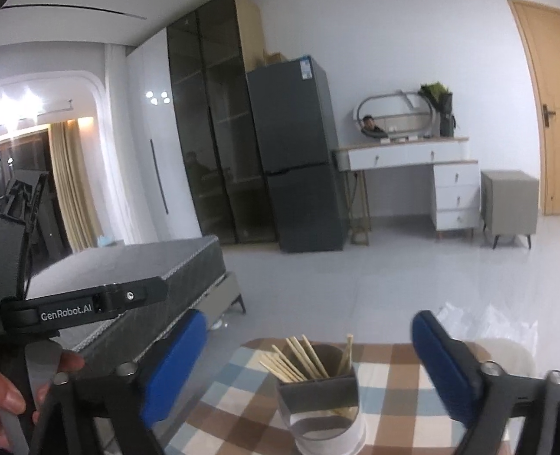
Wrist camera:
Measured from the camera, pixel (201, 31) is 181 cm away.
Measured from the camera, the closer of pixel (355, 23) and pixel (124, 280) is pixel (124, 280).
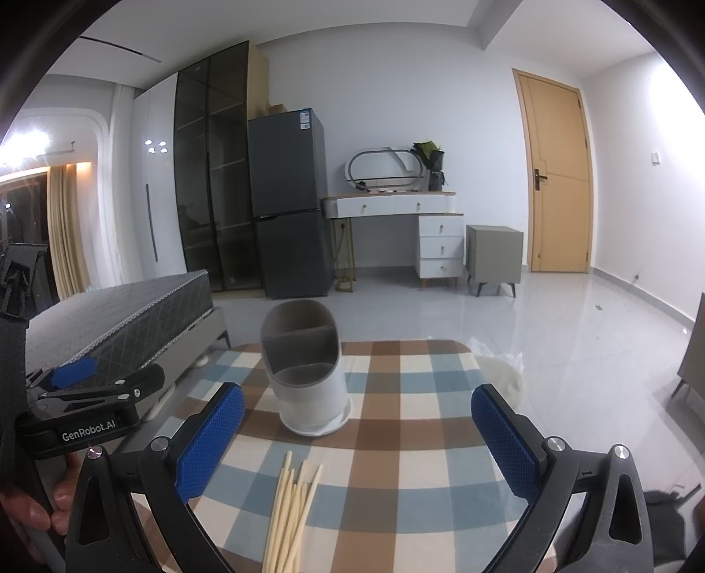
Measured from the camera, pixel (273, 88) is 185 cm away.
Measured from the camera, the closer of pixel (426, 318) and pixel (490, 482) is pixel (490, 482).
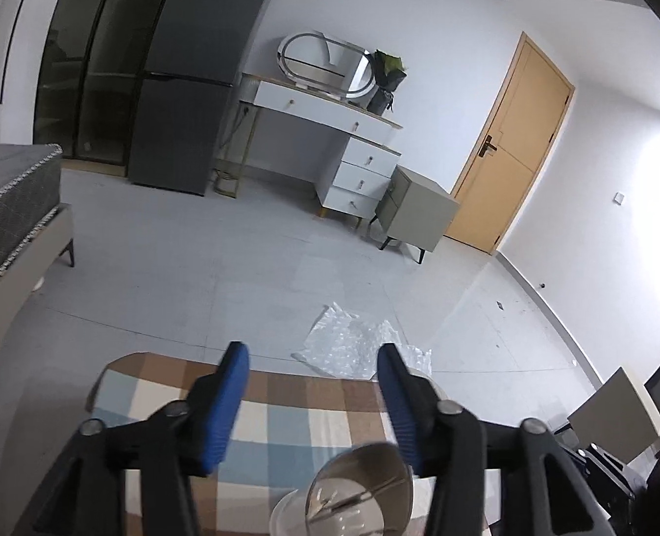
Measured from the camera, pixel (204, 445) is 6 cm away.
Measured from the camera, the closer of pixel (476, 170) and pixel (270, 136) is pixel (270, 136).
